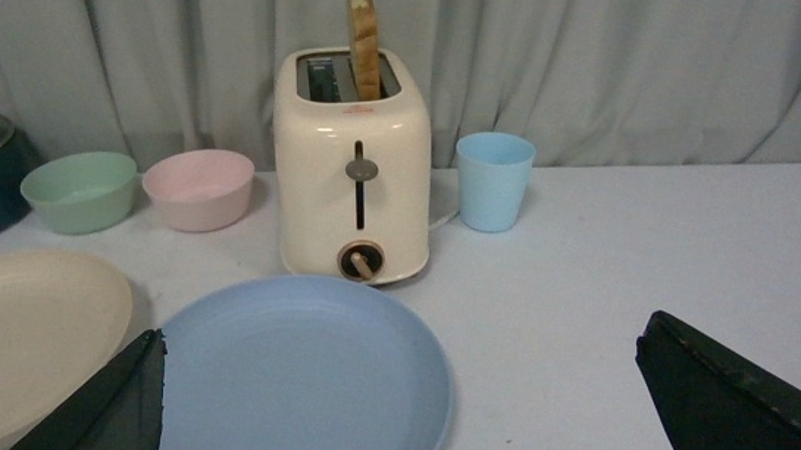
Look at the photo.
The separation between the fingertips and the blue plate at (309, 383) measures 34.6 centimeters.
The separation between the fingertips and the cream toaster at (351, 155) measures 35.2 centimeters.
